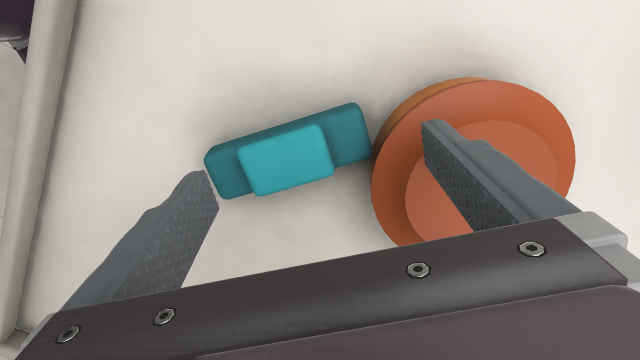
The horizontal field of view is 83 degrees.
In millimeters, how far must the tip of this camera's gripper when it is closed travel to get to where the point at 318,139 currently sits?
38

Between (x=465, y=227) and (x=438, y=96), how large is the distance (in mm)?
85

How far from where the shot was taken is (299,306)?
6.6cm

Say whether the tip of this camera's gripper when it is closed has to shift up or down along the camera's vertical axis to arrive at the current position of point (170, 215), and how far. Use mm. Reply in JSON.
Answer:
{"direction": "down", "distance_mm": 21}

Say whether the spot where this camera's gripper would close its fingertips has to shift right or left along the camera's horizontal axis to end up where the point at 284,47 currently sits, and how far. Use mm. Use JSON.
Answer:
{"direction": "left", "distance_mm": 20}

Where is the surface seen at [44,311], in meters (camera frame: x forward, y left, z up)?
(0.322, 0.246, -0.118)

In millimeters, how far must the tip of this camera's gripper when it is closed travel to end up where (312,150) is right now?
37

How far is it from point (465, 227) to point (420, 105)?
0.083 m

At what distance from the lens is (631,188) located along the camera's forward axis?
273mm

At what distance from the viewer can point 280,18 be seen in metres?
0.223

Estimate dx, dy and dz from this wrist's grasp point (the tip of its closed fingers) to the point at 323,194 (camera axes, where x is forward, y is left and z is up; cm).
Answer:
(8.8, -0.5, -1.7)

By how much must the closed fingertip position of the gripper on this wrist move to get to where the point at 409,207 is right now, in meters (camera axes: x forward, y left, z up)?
(0.036, -0.058, -0.023)

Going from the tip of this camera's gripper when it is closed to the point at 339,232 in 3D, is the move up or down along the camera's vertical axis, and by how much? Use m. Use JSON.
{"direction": "down", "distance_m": 0.049}

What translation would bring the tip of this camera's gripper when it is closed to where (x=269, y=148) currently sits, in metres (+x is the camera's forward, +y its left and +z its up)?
(0.035, 0.028, 0.013)

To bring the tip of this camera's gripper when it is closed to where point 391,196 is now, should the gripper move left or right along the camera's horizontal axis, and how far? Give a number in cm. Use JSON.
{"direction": "right", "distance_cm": 4.8}

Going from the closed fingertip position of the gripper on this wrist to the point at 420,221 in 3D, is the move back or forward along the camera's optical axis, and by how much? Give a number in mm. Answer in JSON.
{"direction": "forward", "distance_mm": 41}

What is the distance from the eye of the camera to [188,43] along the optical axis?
0.751 ft

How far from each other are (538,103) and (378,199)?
0.108m

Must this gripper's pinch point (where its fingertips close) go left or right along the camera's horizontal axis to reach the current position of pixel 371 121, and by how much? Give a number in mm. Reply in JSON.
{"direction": "right", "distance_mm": 38}

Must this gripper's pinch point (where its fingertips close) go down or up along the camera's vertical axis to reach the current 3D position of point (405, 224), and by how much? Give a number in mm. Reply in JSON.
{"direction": "down", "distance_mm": 35}
